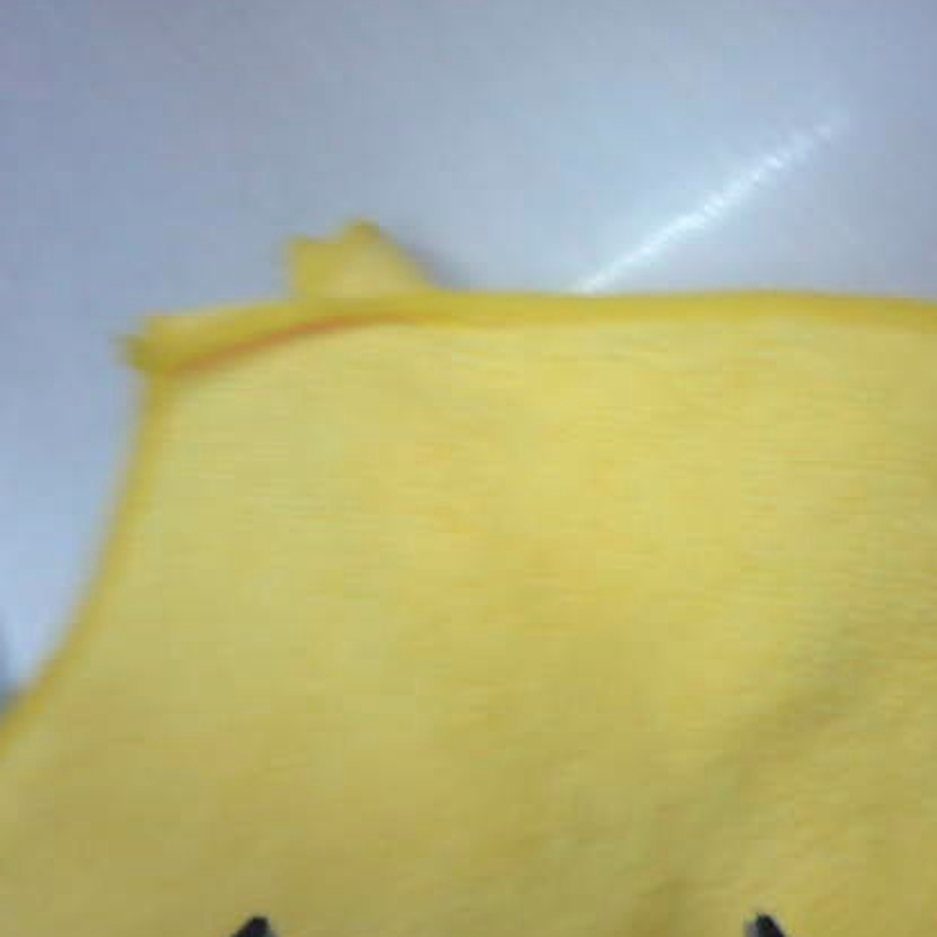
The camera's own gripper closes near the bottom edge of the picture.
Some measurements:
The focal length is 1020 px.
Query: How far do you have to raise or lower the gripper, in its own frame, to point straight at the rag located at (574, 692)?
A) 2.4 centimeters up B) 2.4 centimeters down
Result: B
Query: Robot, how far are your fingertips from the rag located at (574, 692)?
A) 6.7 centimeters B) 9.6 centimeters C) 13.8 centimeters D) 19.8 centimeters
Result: A
